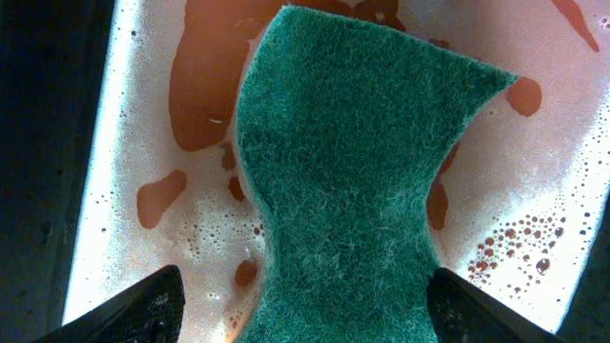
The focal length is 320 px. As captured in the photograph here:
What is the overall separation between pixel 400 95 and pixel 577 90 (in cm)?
6.8

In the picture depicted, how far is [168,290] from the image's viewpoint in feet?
0.285

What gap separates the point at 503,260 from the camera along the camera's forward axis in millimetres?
113

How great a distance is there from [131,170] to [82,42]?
3.9cm

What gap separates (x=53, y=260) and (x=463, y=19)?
150 millimetres

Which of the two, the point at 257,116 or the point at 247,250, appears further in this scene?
the point at 247,250

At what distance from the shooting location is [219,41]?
0.326 feet

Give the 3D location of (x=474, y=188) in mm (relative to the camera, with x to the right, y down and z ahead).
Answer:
(59, 6, 109)

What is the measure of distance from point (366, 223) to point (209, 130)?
0.058m

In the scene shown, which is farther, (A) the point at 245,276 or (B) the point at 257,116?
(A) the point at 245,276

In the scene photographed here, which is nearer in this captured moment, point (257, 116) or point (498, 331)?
point (498, 331)

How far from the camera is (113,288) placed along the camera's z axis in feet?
0.354

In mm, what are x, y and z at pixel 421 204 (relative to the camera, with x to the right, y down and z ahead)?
(35, 10, 93)

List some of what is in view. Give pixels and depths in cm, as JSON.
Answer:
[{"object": "green sponge", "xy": [353, 192], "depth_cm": 9.0}]

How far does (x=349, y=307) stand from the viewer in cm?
9.3

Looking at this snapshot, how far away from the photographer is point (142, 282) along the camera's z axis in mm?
78

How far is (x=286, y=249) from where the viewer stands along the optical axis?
0.303 feet

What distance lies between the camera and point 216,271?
4.29 inches
